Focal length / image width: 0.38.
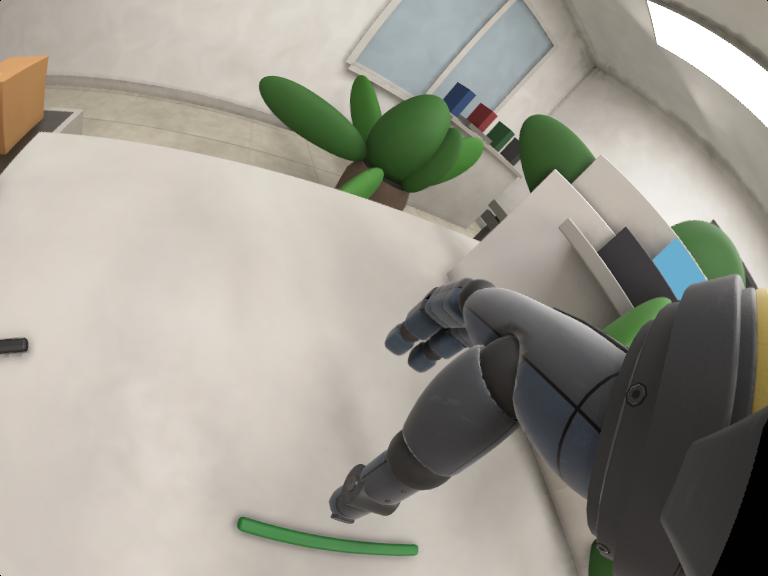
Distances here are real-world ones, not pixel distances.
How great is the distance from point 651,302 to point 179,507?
16.05 inches

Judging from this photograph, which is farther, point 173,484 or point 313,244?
point 313,244

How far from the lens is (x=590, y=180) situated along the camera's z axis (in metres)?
0.351

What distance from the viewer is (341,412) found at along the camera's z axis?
249 millimetres

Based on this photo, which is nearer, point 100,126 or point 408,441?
point 408,441

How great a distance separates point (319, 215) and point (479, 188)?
3132mm

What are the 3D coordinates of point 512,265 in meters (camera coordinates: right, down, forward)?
(0.209, -0.037, 0.438)

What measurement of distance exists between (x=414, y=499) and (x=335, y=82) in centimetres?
308.4

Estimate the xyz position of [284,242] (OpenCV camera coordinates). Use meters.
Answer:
(-0.124, -0.057, 0.342)

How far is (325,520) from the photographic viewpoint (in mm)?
174

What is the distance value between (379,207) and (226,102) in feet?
8.617

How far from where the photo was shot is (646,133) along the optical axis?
7.143 ft

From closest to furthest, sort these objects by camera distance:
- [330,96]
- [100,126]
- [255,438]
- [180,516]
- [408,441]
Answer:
[408,441]
[180,516]
[255,438]
[100,126]
[330,96]

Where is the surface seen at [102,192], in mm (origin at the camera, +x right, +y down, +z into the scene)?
(-323, -109, 205)

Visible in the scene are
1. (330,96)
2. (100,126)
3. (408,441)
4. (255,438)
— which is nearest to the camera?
(408,441)

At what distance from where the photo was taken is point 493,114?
240.3 centimetres

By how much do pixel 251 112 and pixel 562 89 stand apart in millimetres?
4096

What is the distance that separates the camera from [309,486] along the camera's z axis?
0.187 metres

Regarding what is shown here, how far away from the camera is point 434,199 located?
3.048 meters

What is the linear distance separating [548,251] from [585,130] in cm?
409.2

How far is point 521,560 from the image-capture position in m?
0.220

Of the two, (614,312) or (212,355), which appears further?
(614,312)

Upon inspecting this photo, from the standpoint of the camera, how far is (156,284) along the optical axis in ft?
0.681
